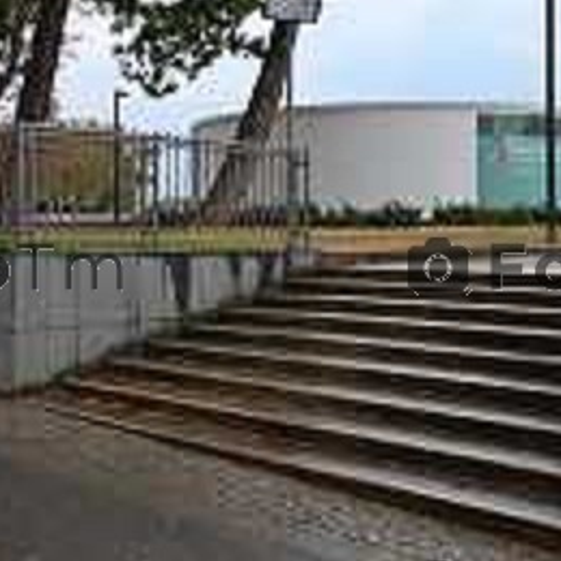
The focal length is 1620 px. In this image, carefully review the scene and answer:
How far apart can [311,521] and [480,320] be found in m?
2.88

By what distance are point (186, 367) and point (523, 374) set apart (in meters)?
3.18

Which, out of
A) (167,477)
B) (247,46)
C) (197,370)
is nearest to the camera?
(167,477)

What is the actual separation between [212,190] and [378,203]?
19195mm

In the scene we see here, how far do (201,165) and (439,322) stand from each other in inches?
136

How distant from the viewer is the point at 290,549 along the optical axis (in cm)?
769

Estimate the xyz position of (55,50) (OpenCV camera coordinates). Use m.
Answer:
(-2.62, -2.67, 18.83)

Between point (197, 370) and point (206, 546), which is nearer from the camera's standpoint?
point (206, 546)

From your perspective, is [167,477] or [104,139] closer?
[167,477]

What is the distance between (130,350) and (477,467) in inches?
184

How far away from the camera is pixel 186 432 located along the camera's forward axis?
10.6 metres

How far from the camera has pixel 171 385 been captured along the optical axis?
1175 cm

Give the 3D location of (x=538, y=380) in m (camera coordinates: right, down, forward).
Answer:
(1.50, 0.58, 9.44)

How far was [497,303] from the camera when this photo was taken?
35.7ft

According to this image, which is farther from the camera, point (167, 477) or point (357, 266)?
point (357, 266)

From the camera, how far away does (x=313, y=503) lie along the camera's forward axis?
28.5 feet

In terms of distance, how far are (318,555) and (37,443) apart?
3.38 metres

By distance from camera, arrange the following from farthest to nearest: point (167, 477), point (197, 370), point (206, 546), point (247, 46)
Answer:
point (247, 46)
point (197, 370)
point (167, 477)
point (206, 546)

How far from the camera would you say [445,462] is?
885cm

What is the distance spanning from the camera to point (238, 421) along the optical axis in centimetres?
1050

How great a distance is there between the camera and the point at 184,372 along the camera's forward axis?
11.8 metres

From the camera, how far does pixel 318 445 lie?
9.77m

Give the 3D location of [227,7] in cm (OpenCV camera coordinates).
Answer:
(-57, -296, 1748)
